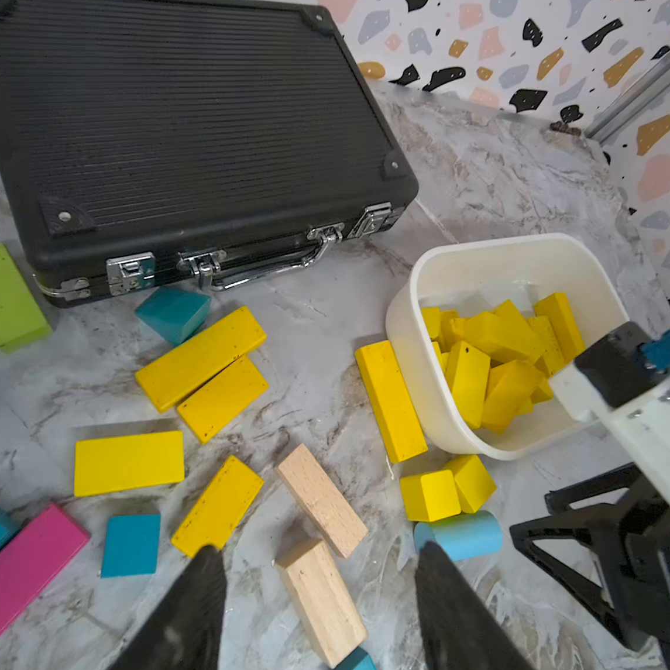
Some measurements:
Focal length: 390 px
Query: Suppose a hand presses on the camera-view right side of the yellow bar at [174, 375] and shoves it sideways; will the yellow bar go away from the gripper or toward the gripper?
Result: away from the gripper
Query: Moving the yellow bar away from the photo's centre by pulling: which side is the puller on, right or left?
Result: left
